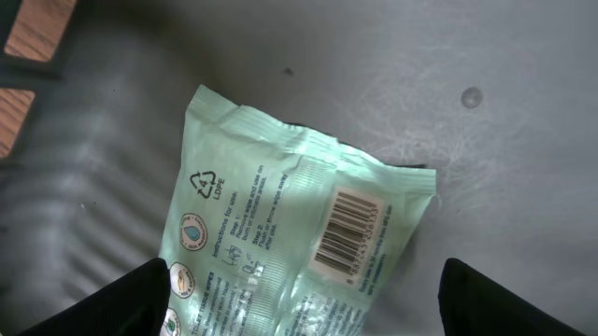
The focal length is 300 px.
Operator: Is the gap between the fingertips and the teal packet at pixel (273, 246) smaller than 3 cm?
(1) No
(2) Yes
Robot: (2) Yes
